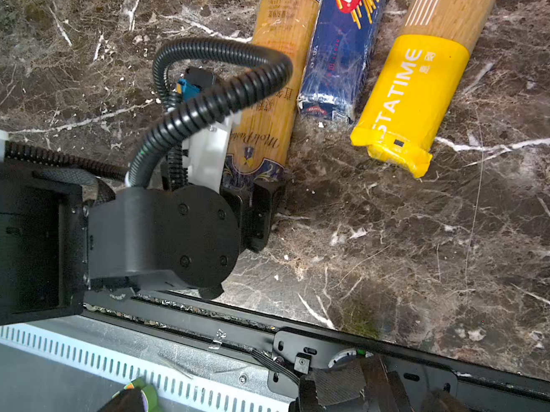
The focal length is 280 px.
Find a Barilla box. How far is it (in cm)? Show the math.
Location: (352, 6)
Edge pixels: (311, 41), (370, 55)
Apparent span = √((370 − 311)² + (55 − 41)²) = 61 px
True span ≈ 6.6 cm
Distance = focal length × true span / apparent span = 280 × 6.6 / 61 = 30.3 cm
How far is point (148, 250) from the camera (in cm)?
14.0
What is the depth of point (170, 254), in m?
0.148
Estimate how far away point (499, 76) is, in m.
0.308
